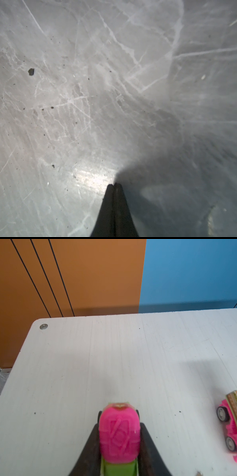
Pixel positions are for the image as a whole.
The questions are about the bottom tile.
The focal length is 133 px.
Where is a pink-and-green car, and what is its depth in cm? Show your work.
Pixel: (119, 438)
Opposite edges: (99, 439), (140, 439)
Size in pixels = 140 - 99 = 41 px
Real size ≈ 2.3 cm
Distance = focal length * real size / size in pixels = 133 * 2.3 / 41 = 7.5 cm
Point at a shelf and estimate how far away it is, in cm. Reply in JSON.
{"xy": [160, 353], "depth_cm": 17.5}
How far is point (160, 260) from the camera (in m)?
0.315
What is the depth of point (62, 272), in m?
0.319
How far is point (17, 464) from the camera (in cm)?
11.3
